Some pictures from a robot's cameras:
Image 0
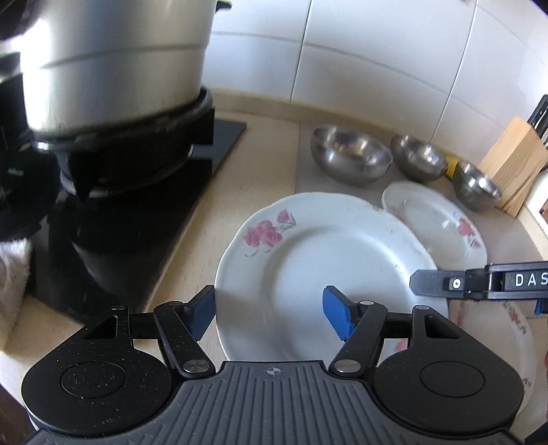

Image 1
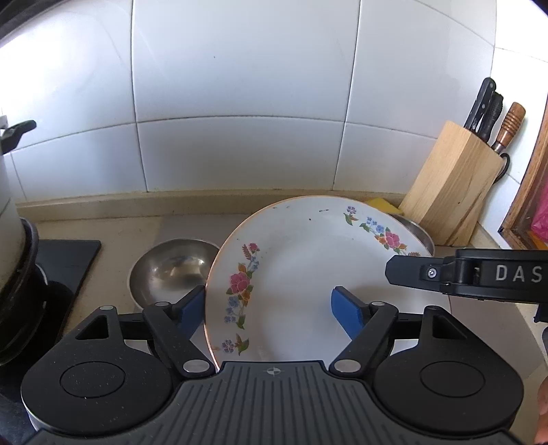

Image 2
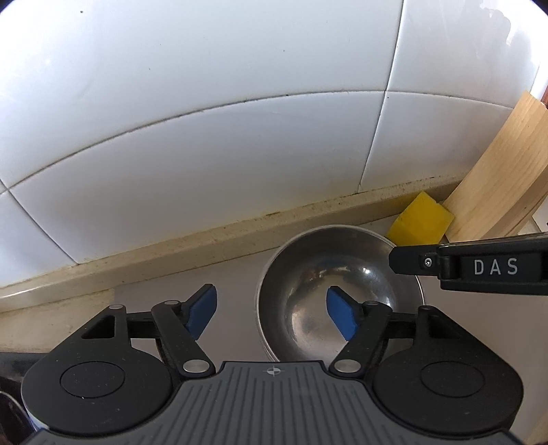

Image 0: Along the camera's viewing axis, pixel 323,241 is 0.182 meters out.
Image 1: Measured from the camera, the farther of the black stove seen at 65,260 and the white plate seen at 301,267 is the black stove.
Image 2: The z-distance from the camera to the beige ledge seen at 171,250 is 0.236 meters.
